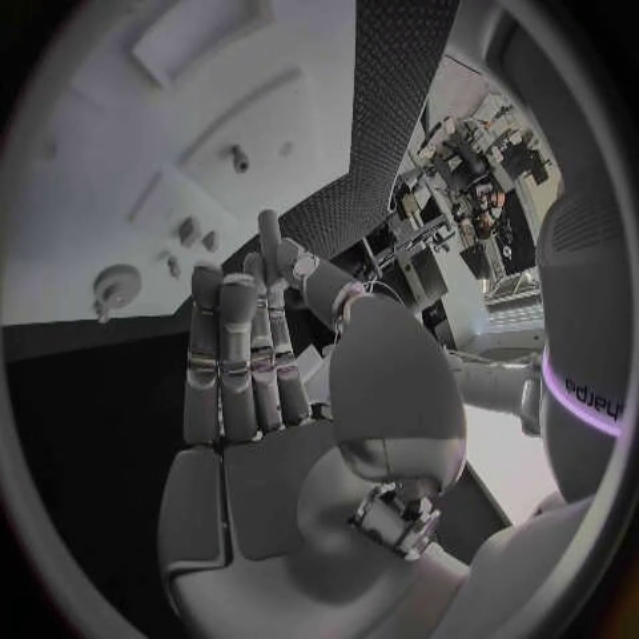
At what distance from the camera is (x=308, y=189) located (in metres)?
0.233

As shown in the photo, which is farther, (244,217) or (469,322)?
(469,322)

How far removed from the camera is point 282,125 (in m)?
0.123

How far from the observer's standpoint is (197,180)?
12.3 centimetres

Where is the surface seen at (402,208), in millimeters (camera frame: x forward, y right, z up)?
(1104, 636, 636)

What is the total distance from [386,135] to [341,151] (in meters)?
0.081

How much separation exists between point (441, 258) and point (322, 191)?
3.210m

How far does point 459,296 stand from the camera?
2521mm

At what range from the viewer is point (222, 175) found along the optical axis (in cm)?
13.6

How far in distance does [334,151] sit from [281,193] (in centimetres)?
8.2

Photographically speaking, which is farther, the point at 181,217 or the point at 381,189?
the point at 381,189

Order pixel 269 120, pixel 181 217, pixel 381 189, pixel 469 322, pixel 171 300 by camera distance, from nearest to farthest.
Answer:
pixel 269 120, pixel 181 217, pixel 171 300, pixel 381 189, pixel 469 322

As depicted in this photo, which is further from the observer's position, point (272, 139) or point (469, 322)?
point (469, 322)

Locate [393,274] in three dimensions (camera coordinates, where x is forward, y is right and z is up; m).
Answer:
(1.157, 0.548, 0.242)

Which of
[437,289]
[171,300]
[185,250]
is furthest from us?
[437,289]

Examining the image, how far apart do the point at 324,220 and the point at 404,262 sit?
948mm

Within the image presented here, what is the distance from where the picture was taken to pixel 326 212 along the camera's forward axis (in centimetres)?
32.6

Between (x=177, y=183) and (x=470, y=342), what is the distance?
12.896ft

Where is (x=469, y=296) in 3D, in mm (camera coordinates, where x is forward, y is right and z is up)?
(2442, 2727, 313)

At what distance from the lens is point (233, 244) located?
248 millimetres

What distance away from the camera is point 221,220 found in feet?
0.618

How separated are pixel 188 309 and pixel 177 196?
27.1 cm

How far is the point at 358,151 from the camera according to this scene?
0.207 meters
